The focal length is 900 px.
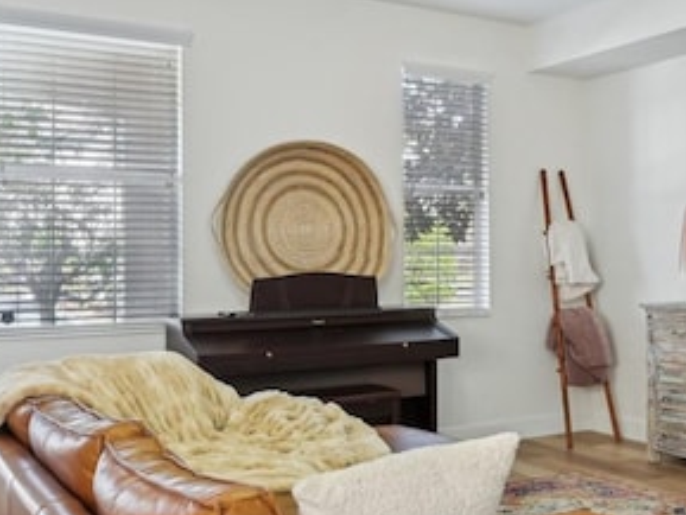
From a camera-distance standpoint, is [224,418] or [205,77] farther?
[205,77]

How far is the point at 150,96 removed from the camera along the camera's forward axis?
4.92 metres

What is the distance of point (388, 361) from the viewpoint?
469 cm

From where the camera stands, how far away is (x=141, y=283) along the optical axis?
489 centimetres

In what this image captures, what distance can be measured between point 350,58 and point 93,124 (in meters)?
1.49

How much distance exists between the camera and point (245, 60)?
5094mm

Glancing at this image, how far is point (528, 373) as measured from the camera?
589 cm

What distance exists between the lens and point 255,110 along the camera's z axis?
201 inches

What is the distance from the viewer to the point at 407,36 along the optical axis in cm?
553

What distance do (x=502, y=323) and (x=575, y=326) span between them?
1.59 feet

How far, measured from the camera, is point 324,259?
5188 millimetres

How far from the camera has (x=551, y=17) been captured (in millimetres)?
5649

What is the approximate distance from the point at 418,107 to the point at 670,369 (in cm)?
222

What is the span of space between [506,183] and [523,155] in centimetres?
24

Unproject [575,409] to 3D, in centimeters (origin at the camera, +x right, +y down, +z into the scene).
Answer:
(161, 105, 605)

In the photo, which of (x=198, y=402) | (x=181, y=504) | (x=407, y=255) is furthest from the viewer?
(x=407, y=255)

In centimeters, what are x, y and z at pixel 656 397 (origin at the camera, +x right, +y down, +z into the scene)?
(177, 80, 489)

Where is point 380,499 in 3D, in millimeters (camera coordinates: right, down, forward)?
(72, 429, 1613)

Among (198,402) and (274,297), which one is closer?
(198,402)

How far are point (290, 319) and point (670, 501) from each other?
2054mm

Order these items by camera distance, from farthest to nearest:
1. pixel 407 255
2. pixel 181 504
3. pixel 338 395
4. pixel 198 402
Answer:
pixel 407 255
pixel 338 395
pixel 198 402
pixel 181 504

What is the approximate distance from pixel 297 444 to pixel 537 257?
2.93 metres
